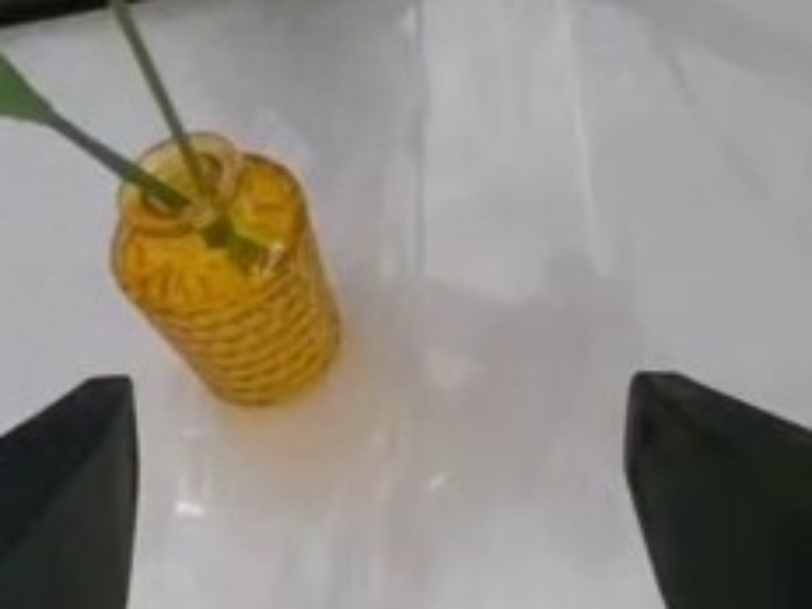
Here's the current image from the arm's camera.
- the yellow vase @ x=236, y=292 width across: 7 cm
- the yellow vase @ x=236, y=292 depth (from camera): 39 cm
